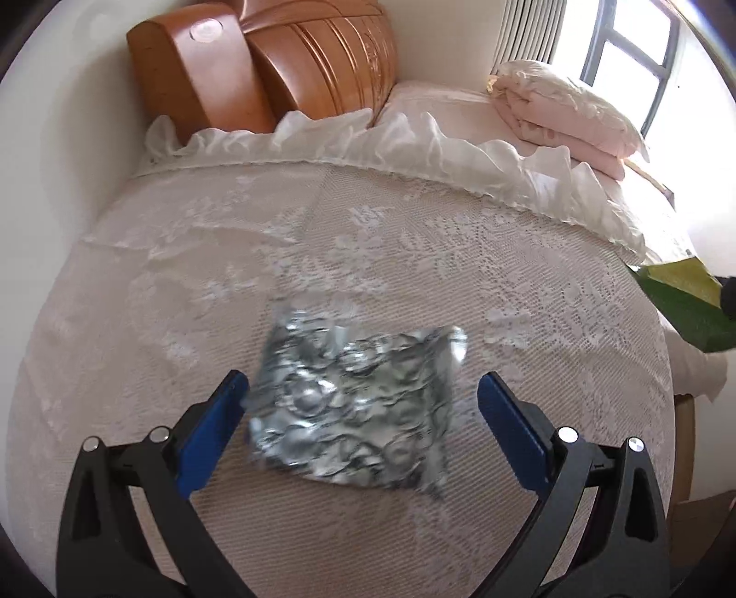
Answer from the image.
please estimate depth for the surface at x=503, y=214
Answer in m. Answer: 0.184 m.
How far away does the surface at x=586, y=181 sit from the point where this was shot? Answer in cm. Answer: 18.9 cm.
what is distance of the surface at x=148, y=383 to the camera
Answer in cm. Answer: 11.8 cm.
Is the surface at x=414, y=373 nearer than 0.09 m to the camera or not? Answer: Nope.
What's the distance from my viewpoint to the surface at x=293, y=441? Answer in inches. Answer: 4.3 in.
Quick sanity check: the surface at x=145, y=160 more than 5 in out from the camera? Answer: Yep.
